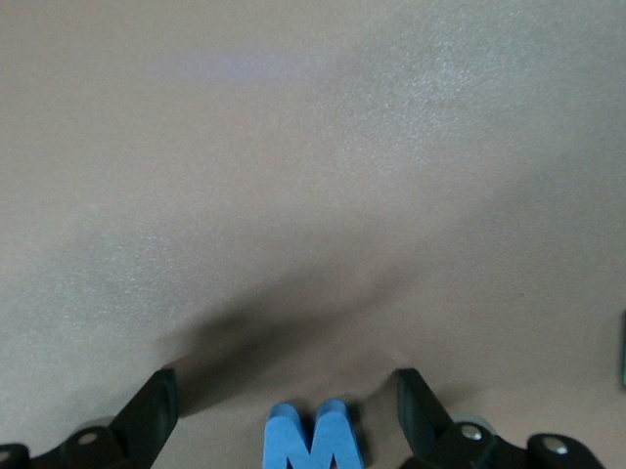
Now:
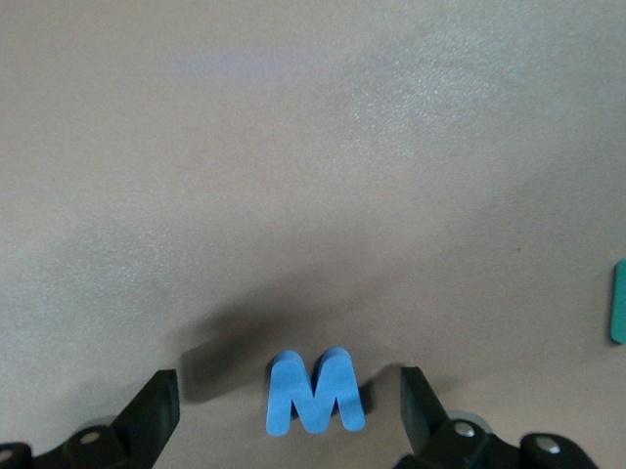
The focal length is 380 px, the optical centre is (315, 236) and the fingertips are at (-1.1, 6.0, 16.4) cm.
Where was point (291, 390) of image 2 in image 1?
[286, 448]
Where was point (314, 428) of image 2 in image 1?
out of view
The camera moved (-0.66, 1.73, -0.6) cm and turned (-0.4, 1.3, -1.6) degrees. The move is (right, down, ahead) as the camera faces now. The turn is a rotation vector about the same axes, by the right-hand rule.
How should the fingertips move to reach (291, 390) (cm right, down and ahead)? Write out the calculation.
Same point in image 1: (286, 448)
Lens distortion: small
Corrected for the turn = (286, 448) rotated by (0.4, -1.3, 1.6) degrees = (272, 444)
Disparity in y = 444 − 390 = 54 px
Pixels from centre = 444 − 236 = 208 px
Depth = (focal length × move down − pixels from centre × move ahead) ÷ disparity = (380 × 1.73 − 208 × (-0.6)) ÷ 54 = (657.4 − (-124.8)) ÷ 54 = 782.2 ÷ 54 = 14.5 cm
Right of the camera = (x − centre x) × depth ÷ focal length = (291 − 315) × 14.5 ÷ 380 = -0.9 cm
Down from the camera = (y − centre y) × depth ÷ focal length = (390 − 236) × 14.5 ÷ 380 = 5.9 cm
From the fingertips = (right, down, depth) − fingertips = (-0.9, 5.9, 14.5) − (-1.1, 6.0, 16.4) = (0.2, -0.1, -1.9) cm
Between the fingers? yes
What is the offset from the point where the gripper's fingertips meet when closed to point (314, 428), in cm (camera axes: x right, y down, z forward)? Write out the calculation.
Same point in image 1: out of view, so can't triangulate
Depth ≈ 14.4 cm
Right of the camera = (x − centre x) × depth ÷ focal length = (314 − 315) × 14.4 ÷ 380 = 0.0 cm
Down from the camera = (y − centre y) × depth ÷ focal length = (428 − 236) × 14.4 ÷ 380 = 7.3 cm
From the fingertips = (right, down, depth) − fingertips = (0.0, 7.3, 14.4) − (-1.1, 6.0, 16.4) = (1.1, 1.3, -2.0) cm
Between the fingers? maybe
